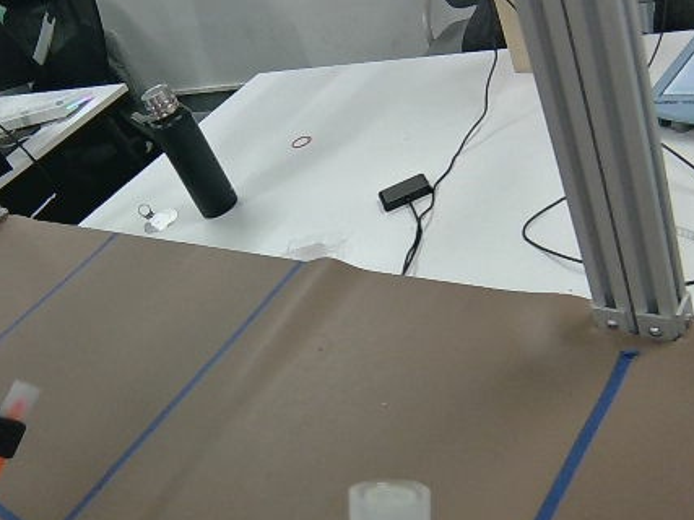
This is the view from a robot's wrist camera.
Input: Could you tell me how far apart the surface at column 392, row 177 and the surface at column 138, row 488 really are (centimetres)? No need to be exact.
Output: 64 cm.
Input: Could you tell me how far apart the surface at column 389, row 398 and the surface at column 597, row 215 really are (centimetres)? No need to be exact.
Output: 23 cm.
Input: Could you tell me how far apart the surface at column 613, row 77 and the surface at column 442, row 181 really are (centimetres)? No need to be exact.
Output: 63 cm.
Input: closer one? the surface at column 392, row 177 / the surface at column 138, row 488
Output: The surface at column 138, row 488.
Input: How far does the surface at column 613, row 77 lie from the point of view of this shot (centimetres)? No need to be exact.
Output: 46 cm.
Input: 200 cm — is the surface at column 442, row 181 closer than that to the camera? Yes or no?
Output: Yes.
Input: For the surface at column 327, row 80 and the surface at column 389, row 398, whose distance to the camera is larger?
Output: The surface at column 327, row 80.
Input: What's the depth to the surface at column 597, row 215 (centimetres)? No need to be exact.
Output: 53 cm.
